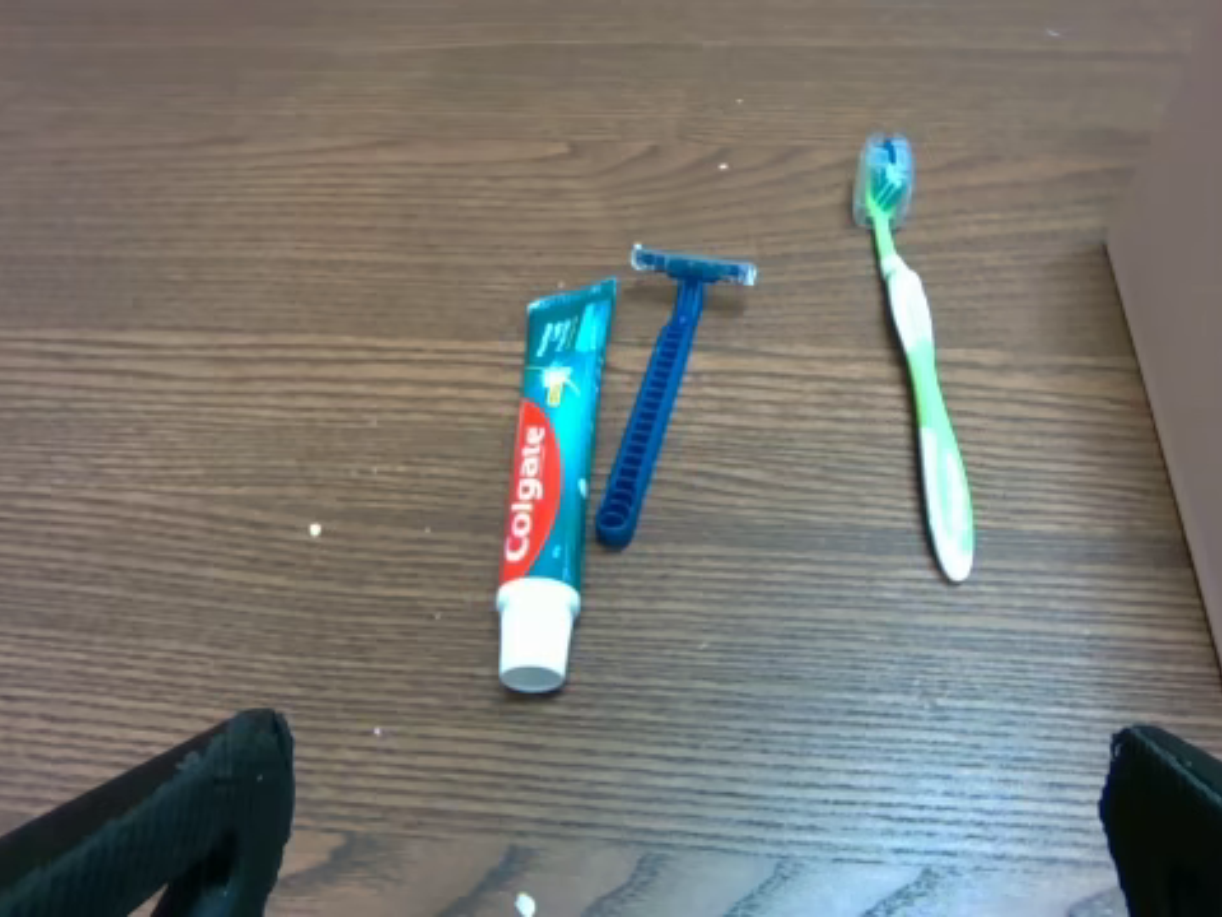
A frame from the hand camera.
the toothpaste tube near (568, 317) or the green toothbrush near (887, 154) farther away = green toothbrush
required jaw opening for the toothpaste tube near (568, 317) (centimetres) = 2
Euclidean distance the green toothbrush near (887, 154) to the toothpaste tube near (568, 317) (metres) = 0.14
